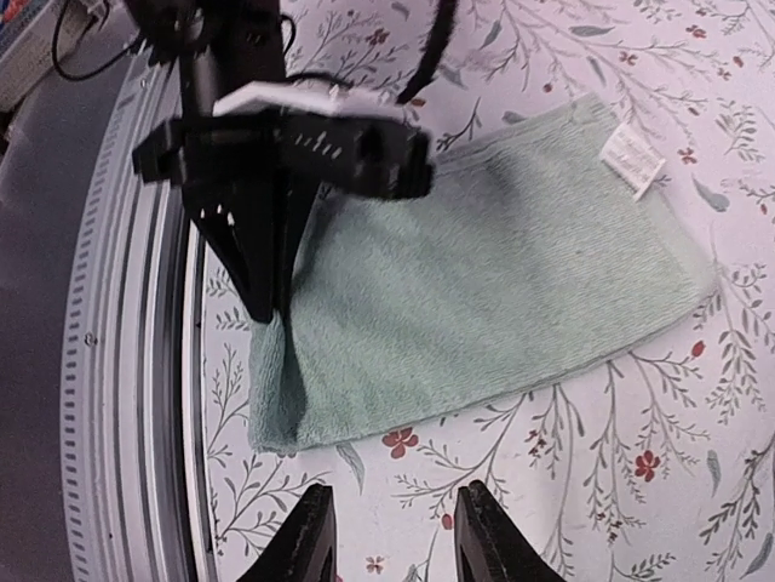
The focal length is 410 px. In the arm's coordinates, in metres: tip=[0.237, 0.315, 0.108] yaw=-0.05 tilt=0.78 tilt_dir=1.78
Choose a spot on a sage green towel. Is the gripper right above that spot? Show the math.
Sage green towel: at (491, 287)
Spot straight below the gripper: (447, 458)
Error right in the image ~ 0.027 m
Error up in the image ~ 0.078 m
Image right, in the arm's axes = (cos(yaw), sin(yaw)) = (cos(-0.05), sin(-0.05)) = (0.999, -0.050)
Image up, in the arm's axes = (-sin(yaw), cos(yaw)) = (0.050, 0.999)
Move = error right * image right + error up * image up = 0.027 * (0.999, -0.050) + 0.078 * (0.050, 0.999) = (0.031, 0.077) m
Target = tip + move = (0.237, 0.315) + (0.031, 0.077) = (0.268, 0.392) m
Distance to move = sqrt(0.031**2 + 0.077**2) = 0.083 m
Lined up (within 0.02 m)? 0.083 >= 0.02, so no
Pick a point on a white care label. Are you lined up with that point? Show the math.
White care label: at (627, 152)
Spot straight below the gripper: (447, 458)
Error right in the image ~ 0.109 m
Error up in the image ~ 0.142 m
Image right, in the arm's axes = (cos(yaw), sin(yaw)) = (cos(-0.05), sin(-0.05)) = (0.999, -0.050)
Image up, in the arm's axes = (-sin(yaw), cos(yaw)) = (0.050, 0.999)
Move = error right * image right + error up * image up = 0.109 * (0.999, -0.050) + 0.142 * (0.050, 0.999) = (0.116, 0.136) m
Target = tip + move = (0.237, 0.315) + (0.116, 0.136) = (0.353, 0.451) m
Distance to move = sqrt(0.116**2 + 0.136**2) = 0.179 m
Lined up (within 0.02 m)? 0.179 >= 0.02, so no
